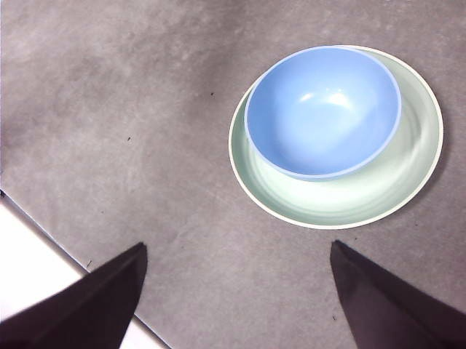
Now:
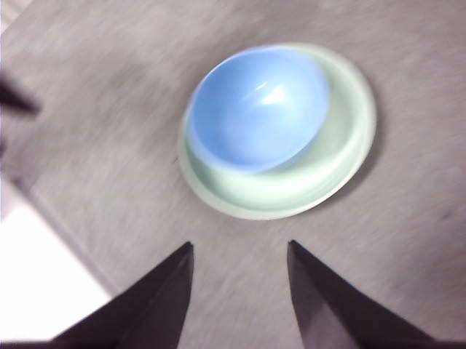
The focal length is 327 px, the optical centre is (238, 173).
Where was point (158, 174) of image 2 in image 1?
[112, 155]
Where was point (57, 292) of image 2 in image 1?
[22, 271]
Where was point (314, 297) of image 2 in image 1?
on the gripper
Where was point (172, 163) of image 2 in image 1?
[125, 145]
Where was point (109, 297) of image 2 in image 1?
[71, 268]
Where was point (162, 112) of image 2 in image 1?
[114, 102]
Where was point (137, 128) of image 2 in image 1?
[93, 118]
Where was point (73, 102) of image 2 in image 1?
[32, 102]
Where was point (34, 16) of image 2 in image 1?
out of view
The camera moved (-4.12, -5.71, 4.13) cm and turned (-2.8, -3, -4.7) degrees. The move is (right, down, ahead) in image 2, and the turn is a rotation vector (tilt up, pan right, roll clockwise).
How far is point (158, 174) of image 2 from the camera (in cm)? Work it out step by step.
Same point in image 1: (112, 155)
Lens distortion: small
With the camera's turn undone = (112, 155) rotated by (2.8, 3, 4.7) degrees = (133, 130)
Disparity in y = 130 - 174 = -44 px
Pixels from centre = 130 - 173 = -43 px
Depth = (focal length × move down - pixels from centre × move ahead) / disparity = (327 × (-5.71) - (-43) × 4.13) / (-44) = (-1867.17 - (-177.59)) / (-44) = -1689.58 / (-44) = 38.4 cm
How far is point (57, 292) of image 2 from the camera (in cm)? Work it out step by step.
Same point in image 1: (22, 271)
Lens distortion: small
With the camera's turn undone = (22, 271) rotated by (2.8, 3, 4.7) degrees = (42, 235)
Disparity in y = 235 - 292 = -57 px
Pixels from centre = 235 - 173 = 62 px
Depth = (focal length × move down - pixels from centre × move ahead) / disparity = (327 × (-5.71) - 62 × 4.13) / (-57) = (-1867.17 - 256.06) / (-57) = -2123.23 / (-57) = 37.2 cm
